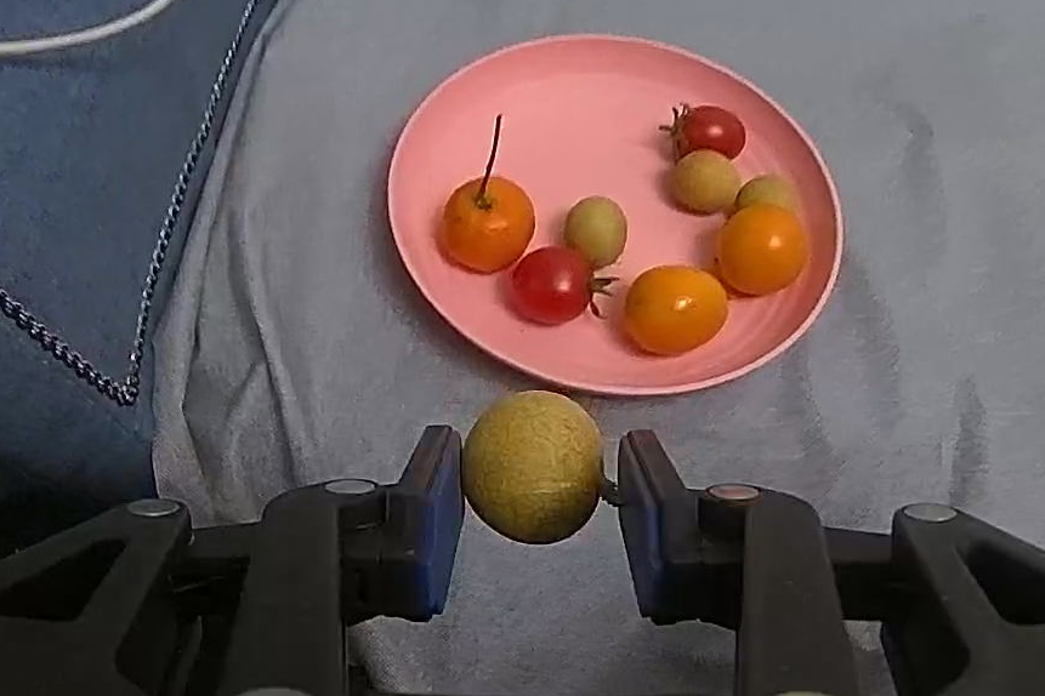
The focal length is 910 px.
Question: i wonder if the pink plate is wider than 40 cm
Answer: nope

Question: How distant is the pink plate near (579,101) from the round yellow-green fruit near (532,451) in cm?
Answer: I get 32.1 cm.

